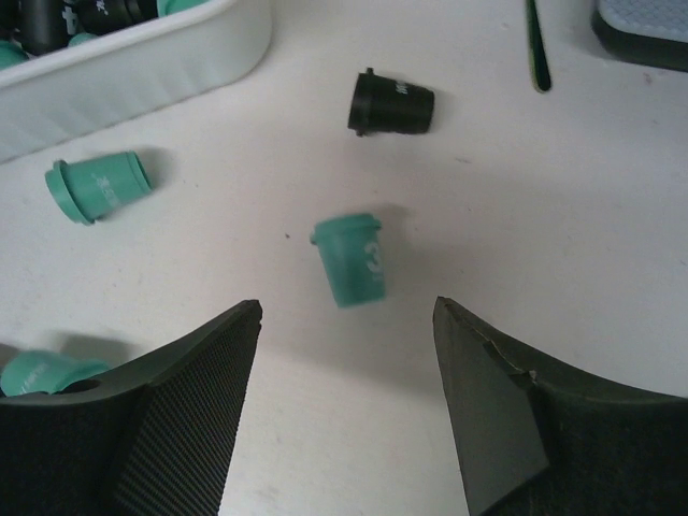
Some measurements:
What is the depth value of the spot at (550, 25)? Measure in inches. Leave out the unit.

10.3

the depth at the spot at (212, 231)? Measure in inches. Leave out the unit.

9.3

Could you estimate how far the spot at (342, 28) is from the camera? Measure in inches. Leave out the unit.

10.6

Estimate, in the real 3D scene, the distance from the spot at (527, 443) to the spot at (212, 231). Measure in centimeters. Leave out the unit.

20.0

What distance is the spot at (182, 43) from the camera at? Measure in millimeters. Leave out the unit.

208

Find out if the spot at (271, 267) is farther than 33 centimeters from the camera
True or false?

false

